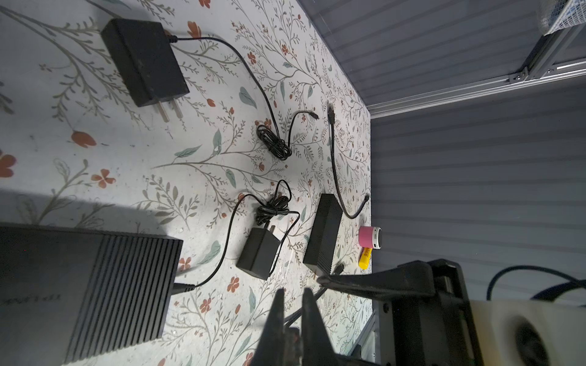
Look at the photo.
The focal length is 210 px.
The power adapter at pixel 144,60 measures 4.1 centimeters across.
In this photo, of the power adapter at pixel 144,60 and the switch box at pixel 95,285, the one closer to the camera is the switch box.
